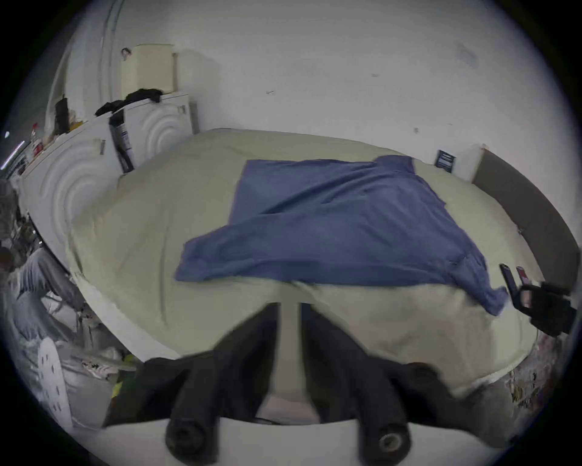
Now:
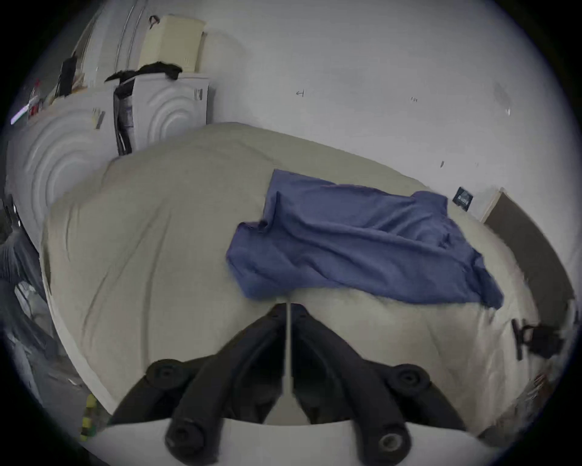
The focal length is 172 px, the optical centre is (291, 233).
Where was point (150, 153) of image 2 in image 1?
[151, 167]
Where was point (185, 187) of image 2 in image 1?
[182, 184]
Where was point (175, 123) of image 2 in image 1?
[166, 138]
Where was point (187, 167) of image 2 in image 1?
[182, 171]
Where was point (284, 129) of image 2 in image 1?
[263, 126]
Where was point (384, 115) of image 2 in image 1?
[349, 96]
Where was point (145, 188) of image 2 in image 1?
[154, 190]
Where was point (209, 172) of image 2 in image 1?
[199, 171]
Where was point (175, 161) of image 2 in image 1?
[173, 168]
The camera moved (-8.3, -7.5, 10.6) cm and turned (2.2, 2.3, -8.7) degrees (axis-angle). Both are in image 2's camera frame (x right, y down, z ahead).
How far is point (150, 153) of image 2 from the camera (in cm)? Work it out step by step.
Same point in image 1: (151, 167)
Lens distortion: too large to triangulate
Depth ≈ 40.1 cm
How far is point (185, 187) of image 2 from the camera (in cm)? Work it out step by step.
Same point in image 1: (182, 184)
Lens distortion: too large to triangulate
Depth ≈ 28.5 cm
